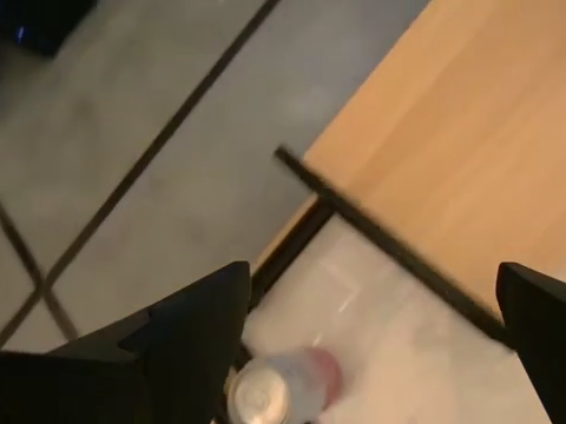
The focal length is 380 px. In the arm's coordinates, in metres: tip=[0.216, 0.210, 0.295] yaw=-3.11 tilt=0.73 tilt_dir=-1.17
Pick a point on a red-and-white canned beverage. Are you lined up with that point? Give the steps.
Red-and-white canned beverage: at (284, 389)
Going straight down, the gripper lands at: (431, 326)
Error right in the picture ≈ -0.109 m
Error up in the picture ≈ -0.051 m
Picture right, in the arm's axes = (cos(yaw), sin(yaw)) = (cos(-3.11), sin(-3.11)) = (-1.000, -0.032)
Picture up, in the arm's axes = (-sin(yaw), cos(yaw)) = (0.032, -1.000)
Move = error right * picture right + error up * picture up = -0.109 * (-1.000, -0.032) + (-0.051) * (0.032, -1.000) = (0.107, 0.054) m
Target = tip + move = (0.216, 0.210) + (0.107, 0.054) = (0.323, 0.264) m
Distance to move = sqrt(0.107^2 + 0.054^2) = 0.120 m
Lined up (within 0.02 m)? 0.120 >= 0.02, so no
